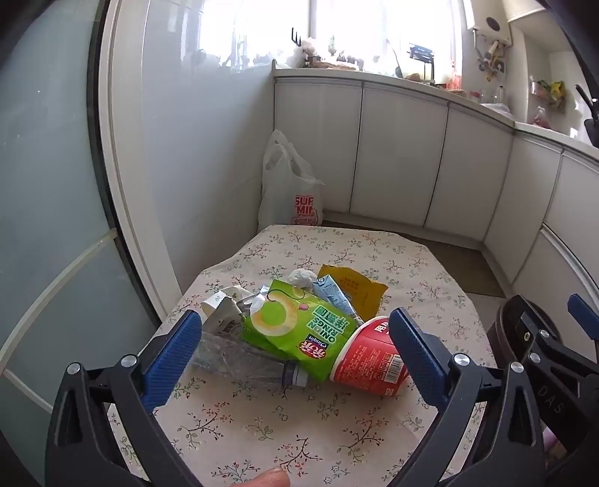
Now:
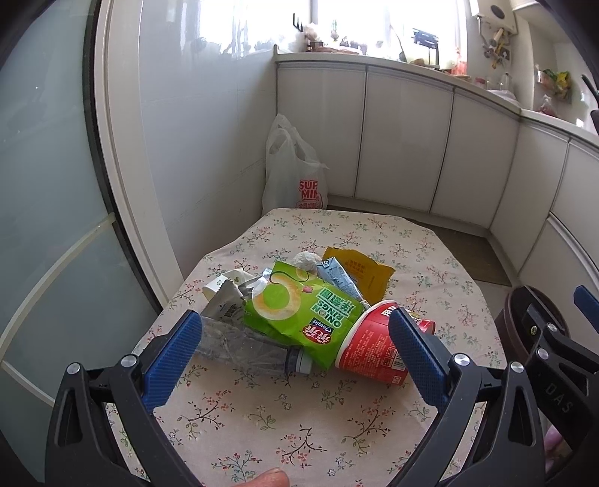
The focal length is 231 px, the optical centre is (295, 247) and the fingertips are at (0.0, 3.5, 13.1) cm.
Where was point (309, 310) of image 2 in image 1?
[305, 326]
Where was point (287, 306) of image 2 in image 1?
[284, 323]
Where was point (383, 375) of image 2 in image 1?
[376, 388]
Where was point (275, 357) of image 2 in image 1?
[272, 371]
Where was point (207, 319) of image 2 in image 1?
[206, 334]
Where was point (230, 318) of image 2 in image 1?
[228, 333]
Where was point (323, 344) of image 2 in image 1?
[318, 359]
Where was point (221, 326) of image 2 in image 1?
[219, 341]
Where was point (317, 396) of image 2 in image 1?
[313, 408]
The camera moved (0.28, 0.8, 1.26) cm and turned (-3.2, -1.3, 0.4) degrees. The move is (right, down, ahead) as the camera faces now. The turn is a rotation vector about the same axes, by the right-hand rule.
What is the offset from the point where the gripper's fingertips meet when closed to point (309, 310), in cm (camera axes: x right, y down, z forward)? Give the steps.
Match in image 1: (305, 326)
Lens distortion: small
With the camera's turn undone = (305, 326) rotated by (3.2, 1.3, -0.4) degrees = (311, 312)
Disparity in x = 311 - 309 = 2 px, too small to triangulate
Depth ≈ 26.7 cm
Right of the camera = (x - centre x) * depth / focal length = (309 - 295) * 26.7 / 231 = 1.6 cm
Down from the camera = (y - centre y) * depth / focal length = (310 - 247) * 26.7 / 231 = 7.3 cm
Offset = (right, down, depth) - fingertips = (1.6, 7.3, 26.7) - (0.0, 3.5, 13.1) = (1.6, 3.8, 13.6) cm
Is that point where the fingertips would close? no
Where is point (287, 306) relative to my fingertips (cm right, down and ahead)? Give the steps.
Match in image 1: (284, 323)
Lens distortion: small
With the camera's turn undone = (284, 323) rotated by (3.2, 1.3, -0.4) degrees = (290, 309)
Disparity in x = 290 - 287 = 3 px, too small to triangulate
Depth ≈ 26.7 cm
Right of the camera = (x - centre x) * depth / focal length = (287 - 295) * 26.7 / 231 = -0.9 cm
Down from the camera = (y - centre y) * depth / focal length = (306 - 247) * 26.7 / 231 = 6.8 cm
Offset = (right, down, depth) - fingertips = (-0.9, 6.8, 26.7) - (0.0, 3.5, 13.1) = (-0.9, 3.3, 13.6) cm
Is that point where the fingertips would close? no
